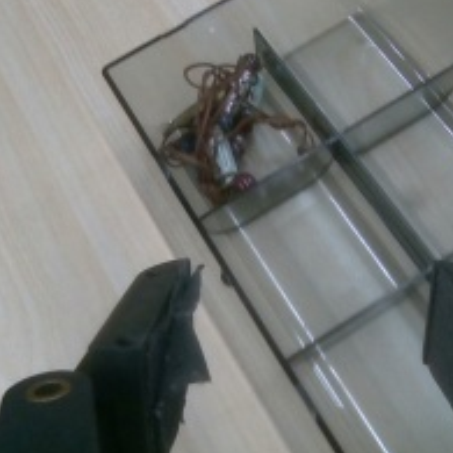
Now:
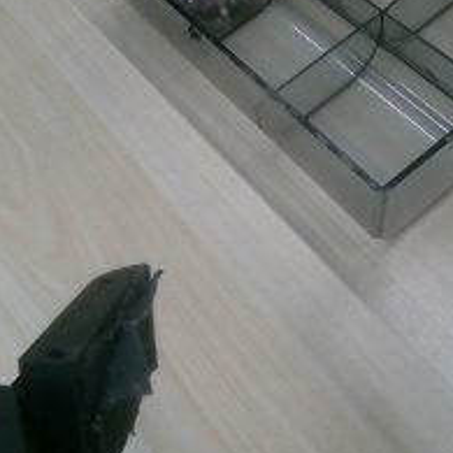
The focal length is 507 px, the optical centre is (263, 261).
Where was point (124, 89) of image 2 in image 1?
[144, 256]
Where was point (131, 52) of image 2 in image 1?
[156, 209]
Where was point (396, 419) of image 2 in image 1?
out of view
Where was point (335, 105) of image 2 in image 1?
[370, 334]
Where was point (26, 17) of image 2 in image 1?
[46, 136]
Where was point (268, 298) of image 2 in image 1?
out of view
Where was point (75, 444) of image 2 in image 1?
on the gripper
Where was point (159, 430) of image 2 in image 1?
out of view
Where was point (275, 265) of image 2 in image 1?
out of view
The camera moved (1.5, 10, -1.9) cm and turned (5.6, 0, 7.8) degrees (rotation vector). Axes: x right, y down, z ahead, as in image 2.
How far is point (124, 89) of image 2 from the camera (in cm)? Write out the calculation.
Match in image 1: (144, 256)
Lens distortion: small
Without the rotation = (144, 256) rotated by (-5.6, 0, -7.8) degrees = (147, 322)
Shift in y = 322 − 89 = 233 px
Pixels from centre = 322 − 261 = 61 px
Depth = (focal length × move down − pixels from centre × move ahead) ÷ shift = (507 × 10 − 61 × (-1.9)) ÷ 233 = (5070 − (-115.9)) ÷ 233 = 5185.9 ÷ 233 = 22.3 cm
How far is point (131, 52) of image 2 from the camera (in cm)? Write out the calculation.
Match in image 1: (156, 209)
Lens distortion: small
Without the rotation = (156, 209) rotated by (-5.6, 0, -7.8) degrees = (154, 274)
Shift in y = 274 − 52 = 222 px
Pixels from centre = 274 − 261 = 13 px
Depth = (focal length × move down − pixels from centre × move ahead) ÷ shift = (507 × 10 − 13 × (-1.9)) ÷ 222 = (5070 − (-24.7)) ÷ 222 = 5094.7 ÷ 222 = 22.9 cm
